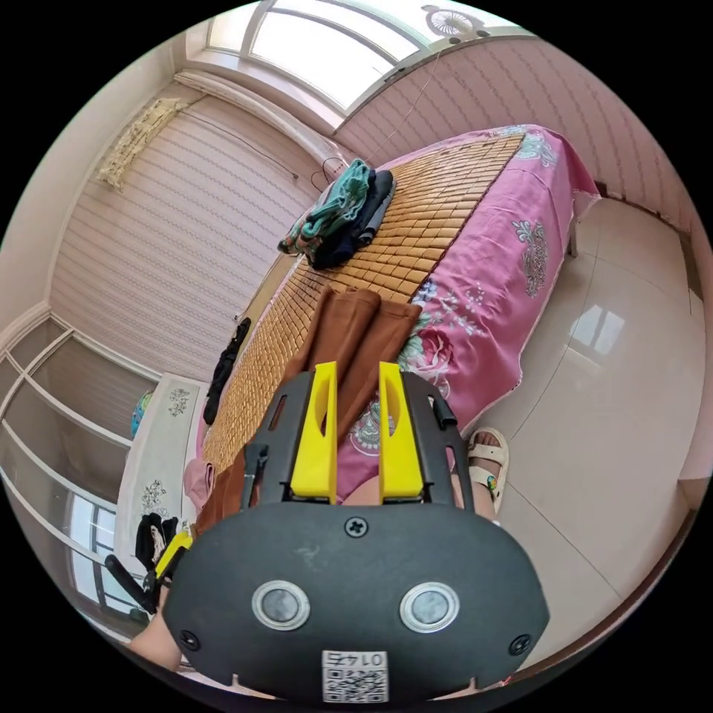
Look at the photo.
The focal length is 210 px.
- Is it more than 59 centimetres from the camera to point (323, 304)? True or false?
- False
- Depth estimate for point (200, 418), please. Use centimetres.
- Close to 153.8 centimetres.
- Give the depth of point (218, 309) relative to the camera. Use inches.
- About 70.4 inches.
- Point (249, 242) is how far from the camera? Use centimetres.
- Depth: 164.1 centimetres.
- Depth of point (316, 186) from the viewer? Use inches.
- About 62.6 inches from the camera.
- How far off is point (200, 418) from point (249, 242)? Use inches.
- Roughly 67.3 inches in a straight line.
